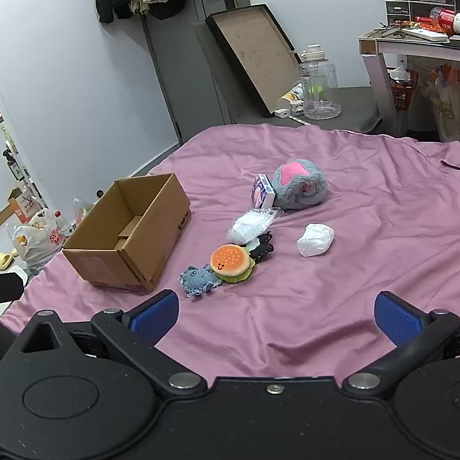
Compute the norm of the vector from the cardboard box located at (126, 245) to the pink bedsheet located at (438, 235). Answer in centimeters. About 44.2 cm apart.
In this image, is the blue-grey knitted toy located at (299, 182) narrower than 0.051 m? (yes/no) No.
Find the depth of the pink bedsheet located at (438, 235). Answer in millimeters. 399 mm.
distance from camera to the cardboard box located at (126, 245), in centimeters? That's 38.7 cm.
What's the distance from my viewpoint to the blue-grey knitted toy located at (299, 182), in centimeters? Estimated at 47.3 cm.
